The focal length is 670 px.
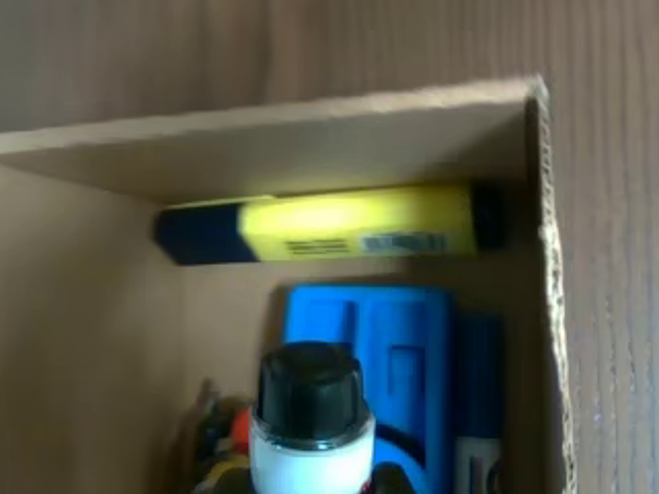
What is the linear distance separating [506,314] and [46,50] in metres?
0.217

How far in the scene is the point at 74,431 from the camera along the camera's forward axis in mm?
193

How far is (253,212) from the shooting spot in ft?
0.718

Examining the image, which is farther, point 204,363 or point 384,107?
point 204,363

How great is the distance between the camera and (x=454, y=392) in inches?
8.00

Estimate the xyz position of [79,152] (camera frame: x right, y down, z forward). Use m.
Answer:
(-0.061, -0.023, 0.160)

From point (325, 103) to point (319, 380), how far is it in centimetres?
7.1

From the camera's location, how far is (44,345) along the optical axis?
0.598 feet

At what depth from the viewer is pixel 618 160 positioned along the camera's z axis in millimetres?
212

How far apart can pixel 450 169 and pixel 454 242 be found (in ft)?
0.106

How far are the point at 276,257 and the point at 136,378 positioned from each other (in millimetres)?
63

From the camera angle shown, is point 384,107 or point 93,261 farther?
point 93,261

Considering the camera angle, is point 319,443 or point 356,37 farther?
point 356,37

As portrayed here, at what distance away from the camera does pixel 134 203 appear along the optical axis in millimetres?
225

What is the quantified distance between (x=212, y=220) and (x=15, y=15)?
149mm

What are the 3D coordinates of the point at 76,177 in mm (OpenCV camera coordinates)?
(-73, -20, 189)

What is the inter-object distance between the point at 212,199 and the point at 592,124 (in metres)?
0.125

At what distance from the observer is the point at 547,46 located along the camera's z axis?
0.221 meters

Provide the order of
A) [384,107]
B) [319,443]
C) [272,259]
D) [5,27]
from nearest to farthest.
[319,443] → [384,107] → [272,259] → [5,27]

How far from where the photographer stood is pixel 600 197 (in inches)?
8.36

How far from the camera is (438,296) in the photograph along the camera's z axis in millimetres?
205

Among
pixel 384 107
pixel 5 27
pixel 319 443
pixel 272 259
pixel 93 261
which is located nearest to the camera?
pixel 319 443

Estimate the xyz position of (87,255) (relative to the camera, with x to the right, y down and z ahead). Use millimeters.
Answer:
(-74, 3, 201)
